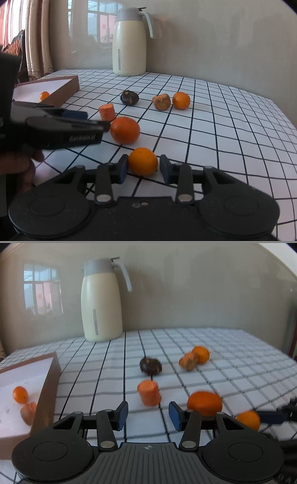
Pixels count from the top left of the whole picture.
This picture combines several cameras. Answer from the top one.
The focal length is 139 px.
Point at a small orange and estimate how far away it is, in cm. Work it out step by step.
Position in the image: (142, 161)
Edge pixels: (142, 147), (142, 176)
Size in the image = 176 - 147 = 29 px
Real size ≈ 2.9 cm
Distance from the camera = focal length × real size / size in the image = 139 × 2.9 / 29 = 13.9 cm
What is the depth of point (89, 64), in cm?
63.6
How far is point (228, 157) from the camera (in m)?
0.177
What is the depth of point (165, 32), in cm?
45.1
